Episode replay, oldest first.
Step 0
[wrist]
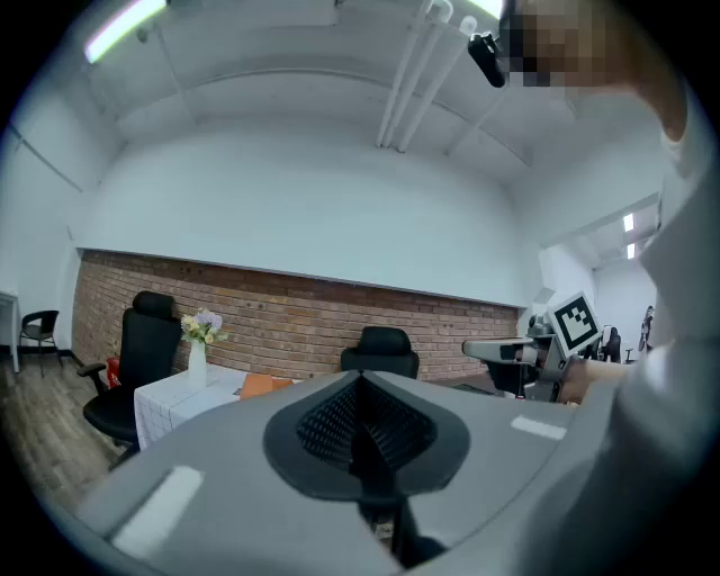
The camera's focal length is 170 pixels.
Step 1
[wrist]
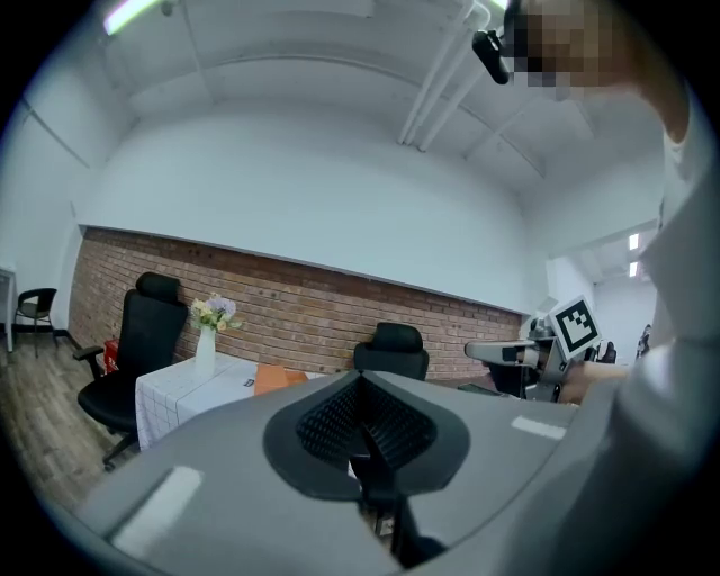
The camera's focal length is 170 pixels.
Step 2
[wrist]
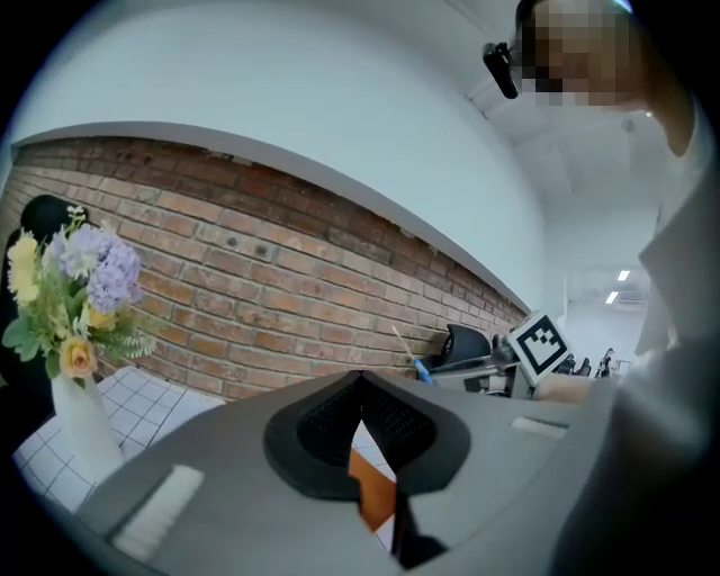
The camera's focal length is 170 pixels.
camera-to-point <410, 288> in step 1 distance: 48.4 inches
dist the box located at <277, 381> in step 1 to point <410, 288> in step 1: 40.2 inches
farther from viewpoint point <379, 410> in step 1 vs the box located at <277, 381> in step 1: The box located at <277, 381> in step 1
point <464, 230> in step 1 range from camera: 51.0 inches
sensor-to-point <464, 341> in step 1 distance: 50.6 inches
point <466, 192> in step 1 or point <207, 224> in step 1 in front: Point <207, 224> in step 1
